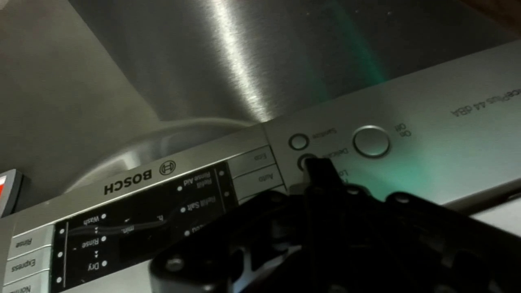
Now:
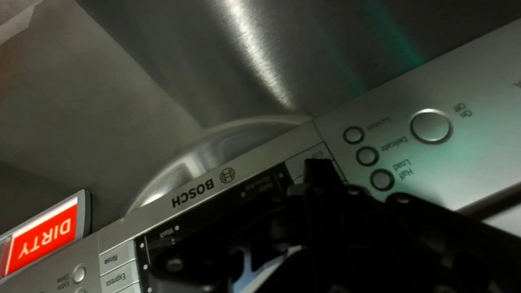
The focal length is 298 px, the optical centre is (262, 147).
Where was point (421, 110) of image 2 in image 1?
[366, 126]
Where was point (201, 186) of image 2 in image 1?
[138, 176]
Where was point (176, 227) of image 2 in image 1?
[103, 215]
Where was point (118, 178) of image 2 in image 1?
[57, 162]
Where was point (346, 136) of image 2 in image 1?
[291, 142]
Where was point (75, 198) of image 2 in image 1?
[4, 177]
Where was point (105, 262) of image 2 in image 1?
[16, 245]
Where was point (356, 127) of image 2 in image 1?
[303, 135]
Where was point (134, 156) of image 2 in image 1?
[80, 142]
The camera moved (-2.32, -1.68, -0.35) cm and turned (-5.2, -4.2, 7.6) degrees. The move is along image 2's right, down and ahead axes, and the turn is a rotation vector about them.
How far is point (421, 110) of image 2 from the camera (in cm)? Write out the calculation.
Same point in image 1: (366, 126)
Lens distortion: small
Corrected for the turn = (366, 126) rotated by (5.2, 4.2, -7.6) degrees = (387, 82)
Disparity in x = 387 - 421 = -34 px
Pixels from centre = 387 - 262 = 125 px
Depth = (focal length · move right - pixels from centre · move ahead) / disparity = (298 · (-2.32) - 125 · (-0.35)) / (-34) = (-691.36 - (-43.75)) / (-34) = -647.61 / (-34) = 19.0 cm
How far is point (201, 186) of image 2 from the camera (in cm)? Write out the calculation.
Same point in image 1: (138, 176)
Lens distortion: small
Corrected for the turn = (138, 176) rotated by (5.2, 4.2, -7.6) degrees = (167, 163)
Disparity in x = 167 - 201 = -34 px
Pixels from centre = 167 - 262 = -95 px
Depth = (focal length · move right - pixels from centre · move ahead) / disparity = (298 · (-2.32) - (-95) · (-0.35)) / (-34) = (-691.36 - 33.25) / (-34) = -724.61 / (-34) = 21.3 cm
